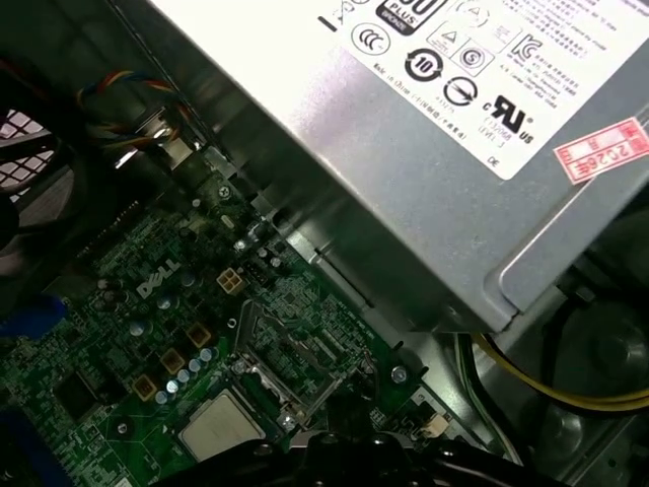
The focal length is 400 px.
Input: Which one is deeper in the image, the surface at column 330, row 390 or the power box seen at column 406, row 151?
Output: The surface at column 330, row 390.
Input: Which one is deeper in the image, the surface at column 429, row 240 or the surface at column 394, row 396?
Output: The surface at column 394, row 396.
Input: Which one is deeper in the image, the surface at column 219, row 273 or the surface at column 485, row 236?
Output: The surface at column 219, row 273.
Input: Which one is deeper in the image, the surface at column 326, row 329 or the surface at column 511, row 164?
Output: The surface at column 326, row 329.
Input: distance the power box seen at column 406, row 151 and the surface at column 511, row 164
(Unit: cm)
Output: 1.8 cm.
